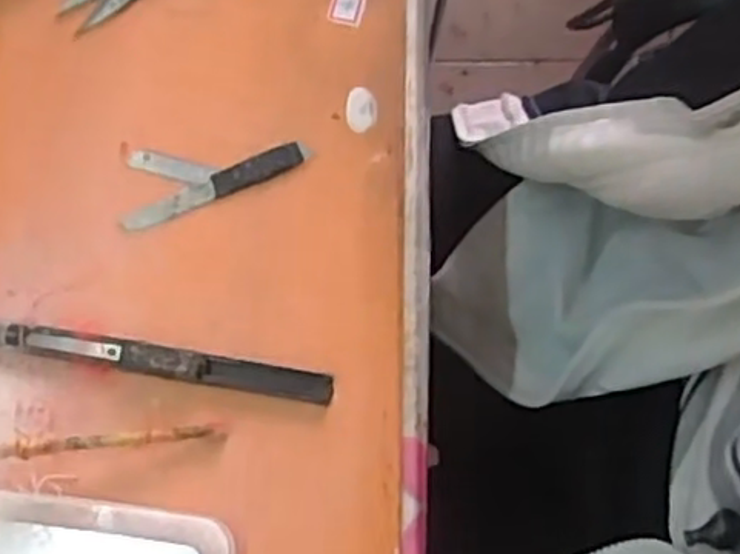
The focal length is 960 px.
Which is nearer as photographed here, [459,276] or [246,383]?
[246,383]

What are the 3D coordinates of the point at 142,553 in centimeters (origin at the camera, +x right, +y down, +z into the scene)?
(-8.2, 10.0, 34.4)

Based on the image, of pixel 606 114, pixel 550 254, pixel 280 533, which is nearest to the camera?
pixel 280 533

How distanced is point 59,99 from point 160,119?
0.156 ft

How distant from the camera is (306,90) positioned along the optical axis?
396 mm

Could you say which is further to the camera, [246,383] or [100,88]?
[100,88]

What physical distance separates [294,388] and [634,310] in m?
0.13

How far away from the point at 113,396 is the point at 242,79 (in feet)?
0.46

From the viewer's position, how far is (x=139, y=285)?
373mm

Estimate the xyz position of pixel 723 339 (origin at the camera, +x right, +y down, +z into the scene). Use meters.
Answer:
(0.124, 0.022, 0.341)

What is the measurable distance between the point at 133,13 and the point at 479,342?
225mm

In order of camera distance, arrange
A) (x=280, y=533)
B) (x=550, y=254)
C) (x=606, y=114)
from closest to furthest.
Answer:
1. (x=280, y=533)
2. (x=606, y=114)
3. (x=550, y=254)

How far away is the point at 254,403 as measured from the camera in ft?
1.18

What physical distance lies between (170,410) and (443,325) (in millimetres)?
174

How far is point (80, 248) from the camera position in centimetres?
37.9

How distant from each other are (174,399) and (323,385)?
0.06 meters

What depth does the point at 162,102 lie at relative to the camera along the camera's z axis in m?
0.39

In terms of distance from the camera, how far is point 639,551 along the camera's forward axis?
35.3 cm

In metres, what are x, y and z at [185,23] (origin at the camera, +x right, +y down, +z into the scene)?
(-0.079, -0.108, 0.405)

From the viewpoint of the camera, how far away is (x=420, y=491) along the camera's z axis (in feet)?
1.16

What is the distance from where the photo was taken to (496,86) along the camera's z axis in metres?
1.13

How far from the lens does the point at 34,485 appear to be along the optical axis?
1.152 feet

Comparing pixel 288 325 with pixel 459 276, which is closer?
pixel 288 325
